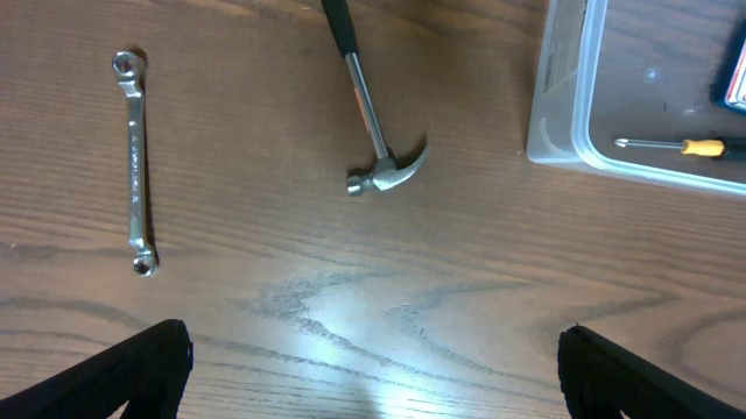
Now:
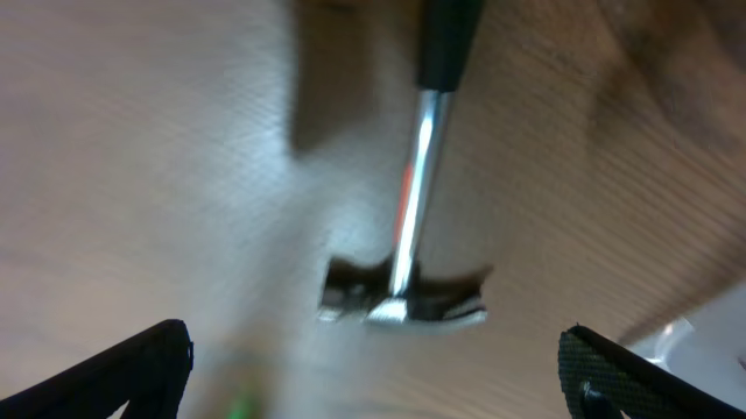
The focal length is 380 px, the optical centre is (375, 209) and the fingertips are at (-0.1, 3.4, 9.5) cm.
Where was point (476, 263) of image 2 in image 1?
[416, 135]
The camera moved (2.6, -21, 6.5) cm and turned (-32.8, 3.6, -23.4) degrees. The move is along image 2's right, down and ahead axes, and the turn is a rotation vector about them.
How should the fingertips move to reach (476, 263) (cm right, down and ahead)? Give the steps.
Same point in image 1: (416, 135)
Lens distortion: small
With the camera's turn undone = (416, 135) rotated by (32.8, -3.6, 23.4) degrees = (490, -115)
Disparity in y = -115 - 263 = -378 px
Pixels from centre = -115 - 209 = -324 px
Depth = (focal length * move down - pixels from centre * move ahead) / disparity = (380 * (-21) - (-324) * 6.5) / (-378) = (-7980 - (-2106)) / (-378) = -5874 / (-378) = 15.5 cm
Right of the camera = (x - centre x) * depth / focal length = (476 - 375) * 15.5 / 380 = 4.1 cm
Down from the camera = (y - centre y) * depth / focal length = (263 - 209) * 15.5 / 380 = 2.2 cm
Offset = (right, down, depth) - fingertips = (4.1, 2.2, 15.5) - (-0.1, 3.4, 9.5) = (4.2, -1.2, 6.0) cm
Between the fingers? no
